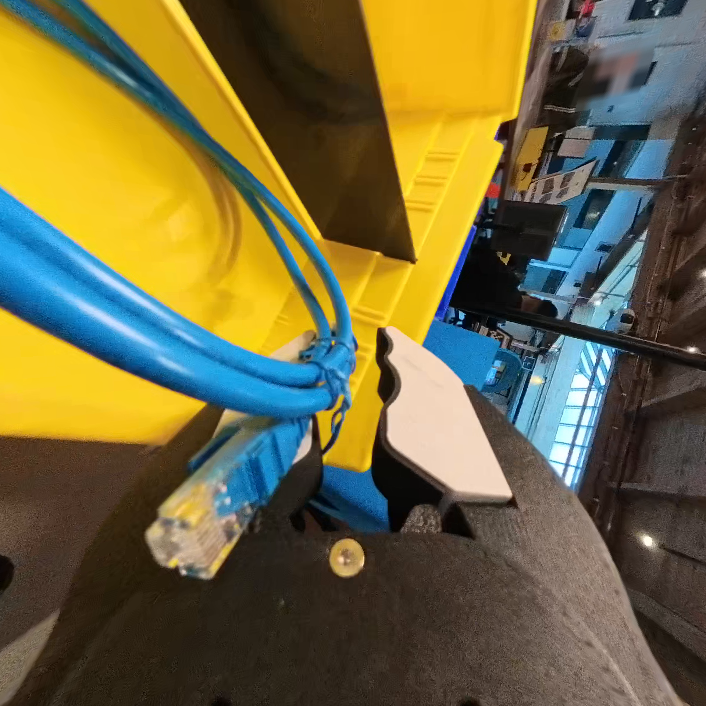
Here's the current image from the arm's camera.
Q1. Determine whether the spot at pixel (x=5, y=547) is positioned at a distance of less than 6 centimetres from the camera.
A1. No

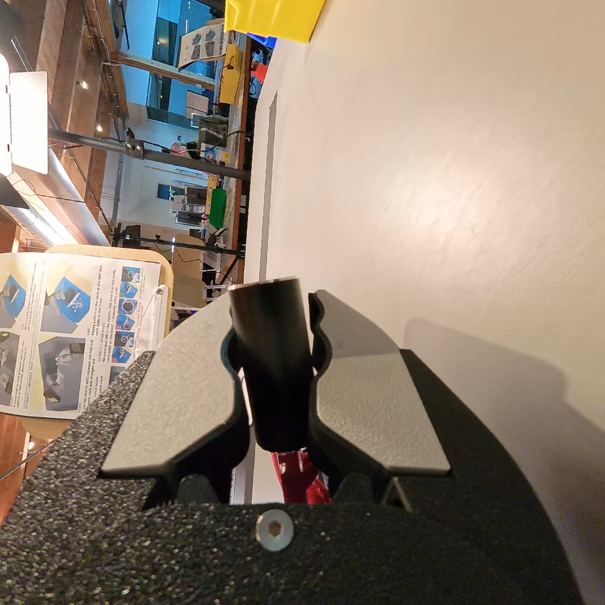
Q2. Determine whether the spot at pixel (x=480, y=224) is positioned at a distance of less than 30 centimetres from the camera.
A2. Yes

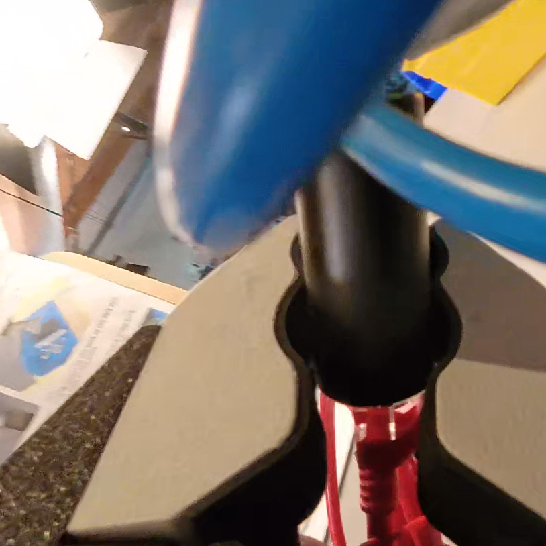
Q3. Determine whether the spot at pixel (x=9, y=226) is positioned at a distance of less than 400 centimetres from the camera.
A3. No

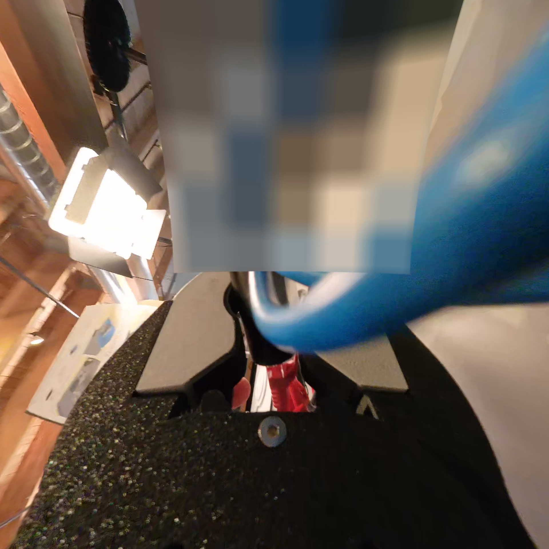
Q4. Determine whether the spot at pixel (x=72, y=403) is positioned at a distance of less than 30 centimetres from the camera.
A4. No

